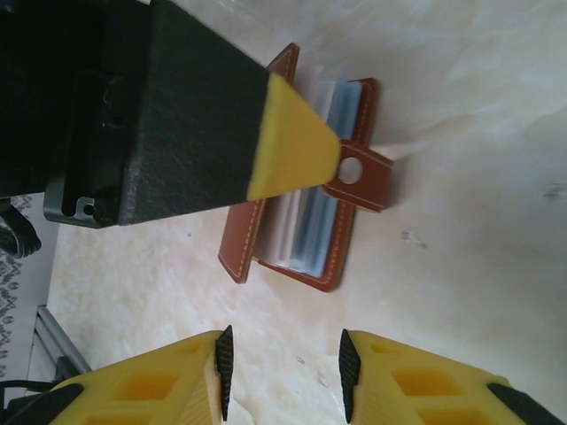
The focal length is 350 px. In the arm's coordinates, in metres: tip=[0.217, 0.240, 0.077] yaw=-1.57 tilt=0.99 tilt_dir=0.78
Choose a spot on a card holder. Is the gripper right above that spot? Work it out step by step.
Card holder: pixel (367, 194)
Where the gripper would land: (408, 325)
Offset right in the picture ≈ -0.002 m
Offset up in the picture ≈ 0.050 m
Picture right, in the arm's axes = (cos(yaw), sin(yaw)) = (cos(-1.57), sin(-1.57)) = (0.001, -1.000)
Picture up, in the arm's axes = (-sin(yaw), cos(yaw)) = (1.000, 0.001)
Move = offset right × picture right + offset up × picture up = -0.002 × (0.001, -1.000) + 0.050 × (1.000, 0.001) = (0.050, 0.002) m
Goal = tip + move = (0.217, 0.240) + (0.050, 0.002) = (0.267, 0.242) m
Distance to move = √(0.050² + 0.002²) = 0.050 m
Lined up (within 0.02 m)? 0.050 ≥ 0.02, so no
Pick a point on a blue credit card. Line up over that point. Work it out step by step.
Blue credit card: pixel (310, 252)
Where the gripper would land: (408, 325)
Offset right in the picture ≈ -0.042 m
Offset up in the picture ≈ 0.031 m
Picture right, in the arm's axes = (cos(yaw), sin(yaw)) = (cos(-1.57), sin(-1.57)) = (0.001, -1.000)
Picture up, in the arm's axes = (-sin(yaw), cos(yaw)) = (1.000, 0.001)
Move = offset right × picture right + offset up × picture up = -0.042 × (0.001, -1.000) + 0.031 × (1.000, 0.001) = (0.031, 0.042) m
Goal = tip + move = (0.217, 0.240) + (0.031, 0.042) = (0.248, 0.282) m
Distance to move = √(0.031² + 0.042²) = 0.052 m
Lined up already (within 0.02 m)? 0.052 ≥ 0.02, so no
